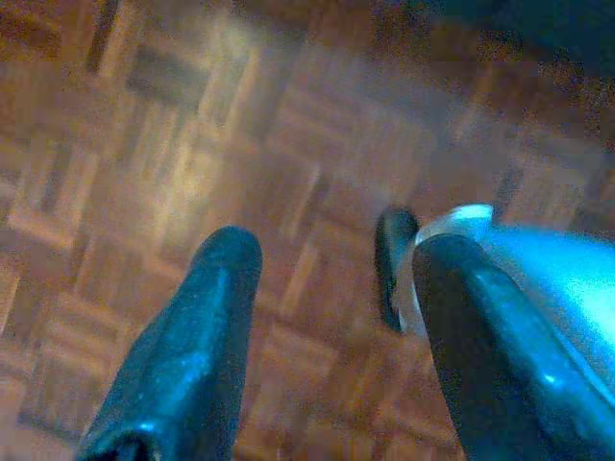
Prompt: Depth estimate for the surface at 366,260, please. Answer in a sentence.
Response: The camera's distance to the surface at 366,260 comes out to 66.5 centimetres.

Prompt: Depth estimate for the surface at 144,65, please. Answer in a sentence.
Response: The camera's distance to the surface at 144,65 comes out to 63.1 centimetres.

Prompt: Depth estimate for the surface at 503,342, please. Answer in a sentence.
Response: The camera's distance to the surface at 503,342 comes out to 6.1 centimetres.

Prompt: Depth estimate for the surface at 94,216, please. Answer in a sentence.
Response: The camera's distance to the surface at 94,216 comes out to 67.1 centimetres.

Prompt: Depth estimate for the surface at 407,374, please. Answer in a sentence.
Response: The camera's distance to the surface at 407,374 comes out to 69.6 centimetres.

